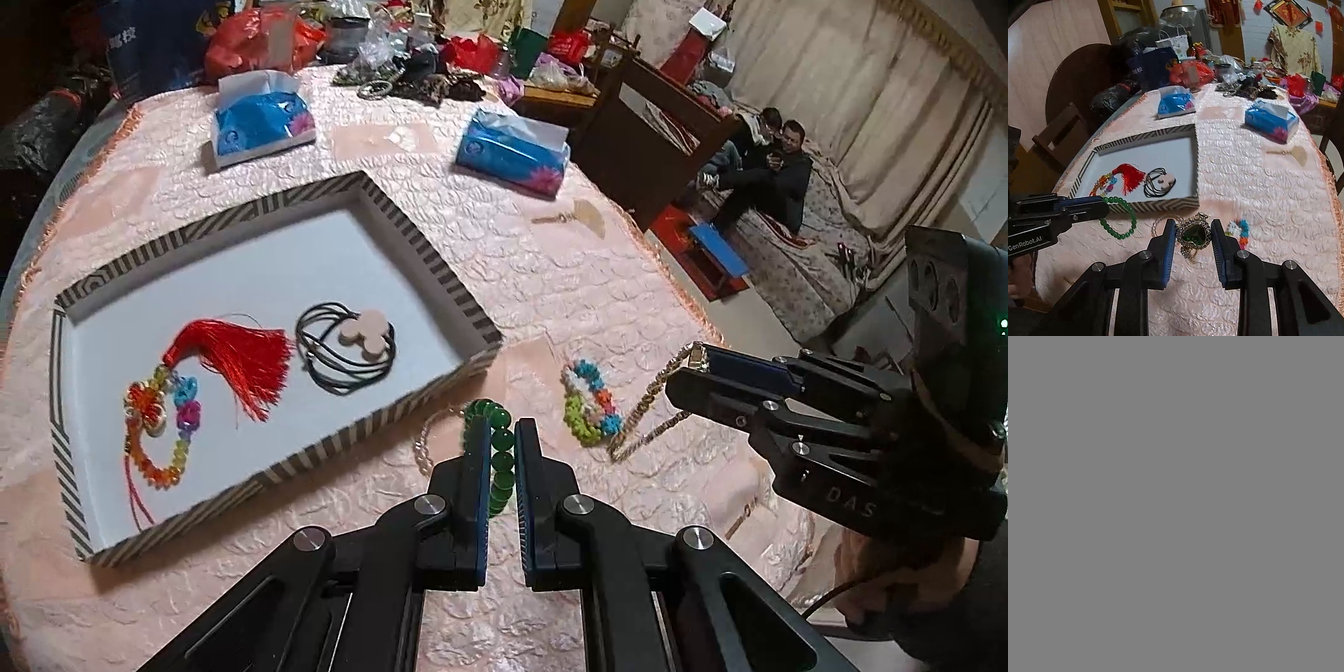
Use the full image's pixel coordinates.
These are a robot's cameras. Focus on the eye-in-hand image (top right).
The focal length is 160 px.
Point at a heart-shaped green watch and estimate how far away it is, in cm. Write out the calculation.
Pixel: (1194, 234)
Opposite edges: (1186, 219), (1203, 249)
Apparent size = √((1203 - 1186)² + (249 - 219)²) = 34 px
Actual size ≈ 2.6 cm
Depth = focal length × actual size / apparent size = 160 × 2.6 / 34 = 12.2 cm
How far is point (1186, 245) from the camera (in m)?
0.112
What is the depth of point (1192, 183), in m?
0.314
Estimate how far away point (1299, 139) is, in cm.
34.2
